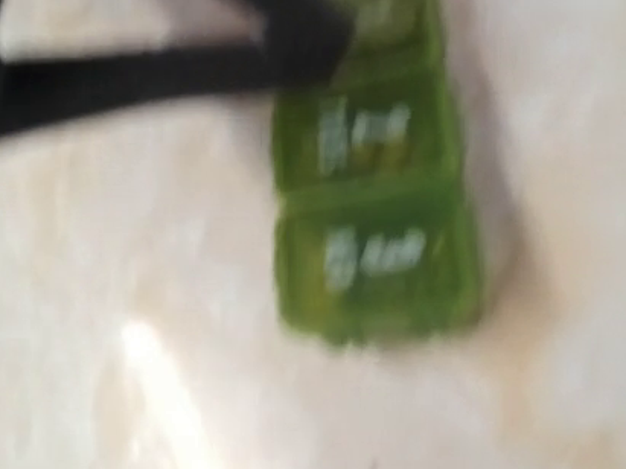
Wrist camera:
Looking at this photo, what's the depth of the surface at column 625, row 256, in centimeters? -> 16.1 cm
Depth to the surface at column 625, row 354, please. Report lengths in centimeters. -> 15.4 cm
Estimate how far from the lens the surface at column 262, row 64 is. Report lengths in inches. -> 5.2 in
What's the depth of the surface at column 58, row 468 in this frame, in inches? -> 7.4 in
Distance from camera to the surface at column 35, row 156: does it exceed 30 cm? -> no
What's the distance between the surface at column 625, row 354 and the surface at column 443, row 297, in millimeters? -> 42 mm
